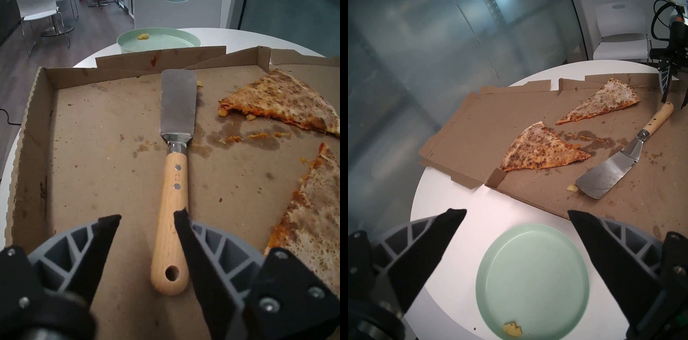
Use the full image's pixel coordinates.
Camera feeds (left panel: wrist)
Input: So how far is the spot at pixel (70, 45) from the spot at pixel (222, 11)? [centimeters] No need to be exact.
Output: Best guess: 222 cm.
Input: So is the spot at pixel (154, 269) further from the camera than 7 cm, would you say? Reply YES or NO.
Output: YES
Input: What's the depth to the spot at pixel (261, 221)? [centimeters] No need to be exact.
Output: 18 cm from the camera.
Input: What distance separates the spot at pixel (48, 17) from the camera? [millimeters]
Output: Approximately 3152 mm.
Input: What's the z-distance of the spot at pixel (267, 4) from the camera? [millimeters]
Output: 821 mm or so.
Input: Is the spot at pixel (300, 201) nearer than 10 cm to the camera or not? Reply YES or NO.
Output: NO
